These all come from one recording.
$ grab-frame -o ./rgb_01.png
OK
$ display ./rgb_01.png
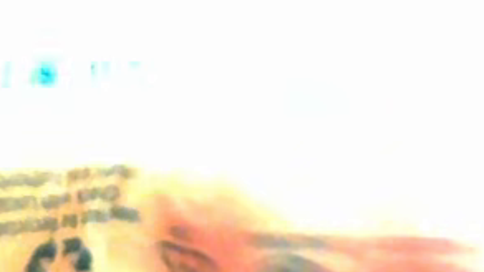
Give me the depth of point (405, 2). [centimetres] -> 17.1
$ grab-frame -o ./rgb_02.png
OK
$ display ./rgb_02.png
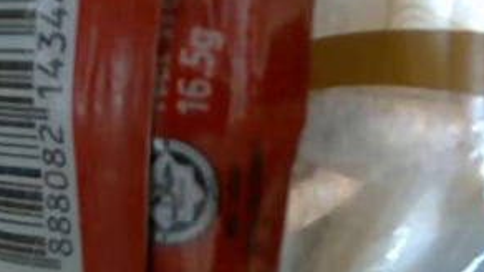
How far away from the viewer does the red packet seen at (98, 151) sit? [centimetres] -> 5.7
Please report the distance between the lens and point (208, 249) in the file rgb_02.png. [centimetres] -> 5.9
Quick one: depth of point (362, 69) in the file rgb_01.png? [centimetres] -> 17.0
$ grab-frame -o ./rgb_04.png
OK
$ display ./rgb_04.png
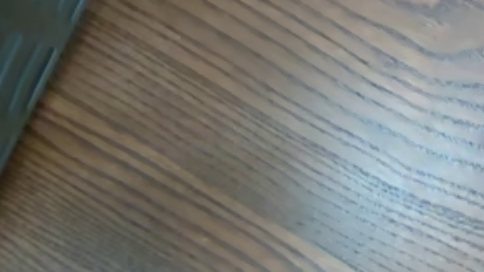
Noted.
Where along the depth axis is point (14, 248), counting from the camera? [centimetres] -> 24.6
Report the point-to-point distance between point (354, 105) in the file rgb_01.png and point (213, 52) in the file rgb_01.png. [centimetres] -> 4.6
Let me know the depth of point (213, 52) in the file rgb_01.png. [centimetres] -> 16.1
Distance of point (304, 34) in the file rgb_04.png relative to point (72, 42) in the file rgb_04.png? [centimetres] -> 10.5
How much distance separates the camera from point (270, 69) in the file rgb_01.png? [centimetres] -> 16.4
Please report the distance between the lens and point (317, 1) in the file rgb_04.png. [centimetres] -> 24.7
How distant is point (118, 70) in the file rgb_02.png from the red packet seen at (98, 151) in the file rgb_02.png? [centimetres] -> 0.9
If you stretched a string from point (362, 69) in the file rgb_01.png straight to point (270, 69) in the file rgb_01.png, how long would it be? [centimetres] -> 2.8
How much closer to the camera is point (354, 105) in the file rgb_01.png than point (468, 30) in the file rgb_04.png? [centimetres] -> 7.8
